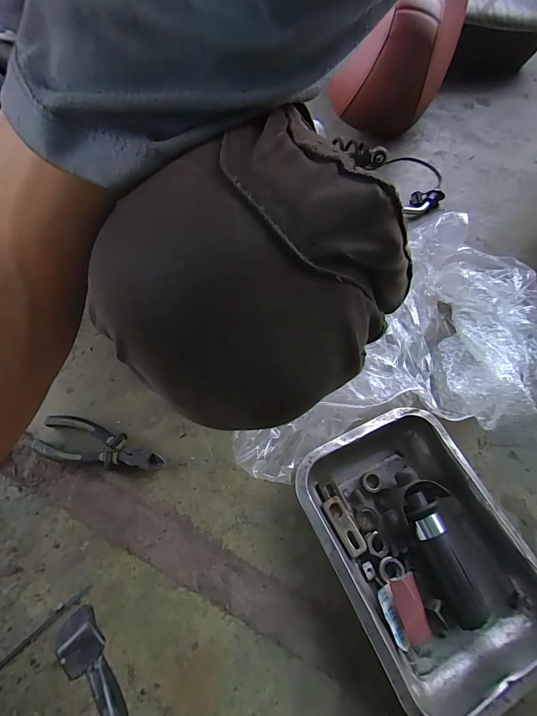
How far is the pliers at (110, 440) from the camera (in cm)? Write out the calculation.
Opposite edges: (32, 442), (165, 463)
True span across the view: about 15.6 cm
Span in the image = sqrt((165 - 32)^2 + (463 - 442)^2) = 135 px
Focal length: about 350 px
Distance = focal length * true span / span in the image = 350 * 15.6 / 135 = 40.4 cm
